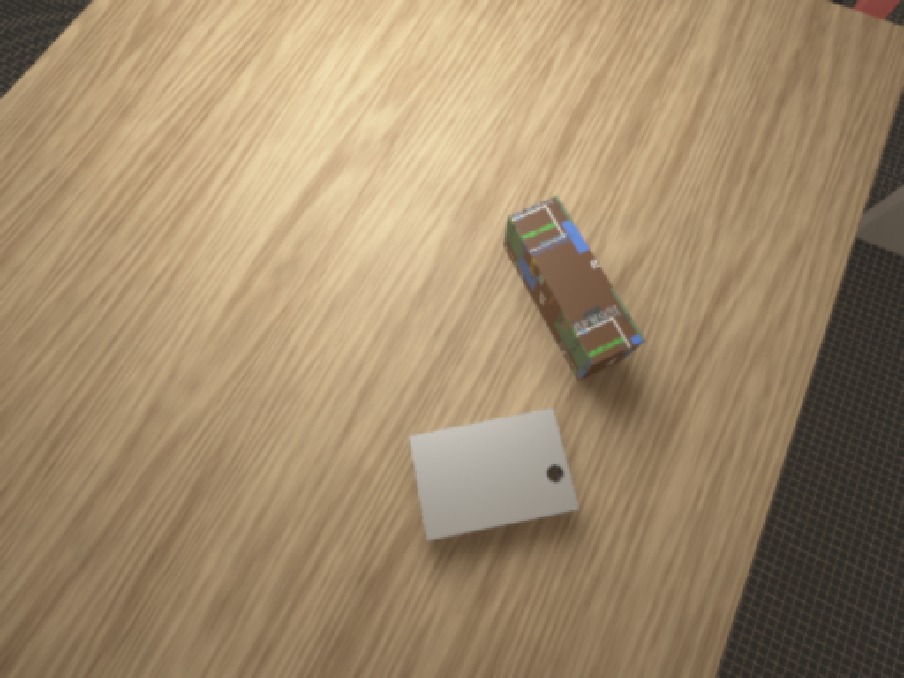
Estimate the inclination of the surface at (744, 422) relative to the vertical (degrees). 90°
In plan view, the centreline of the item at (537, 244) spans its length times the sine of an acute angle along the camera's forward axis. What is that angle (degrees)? 65°
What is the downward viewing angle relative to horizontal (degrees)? 72°
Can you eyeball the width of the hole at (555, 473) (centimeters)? 2.0cm
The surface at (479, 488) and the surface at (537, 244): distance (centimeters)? 28.8cm
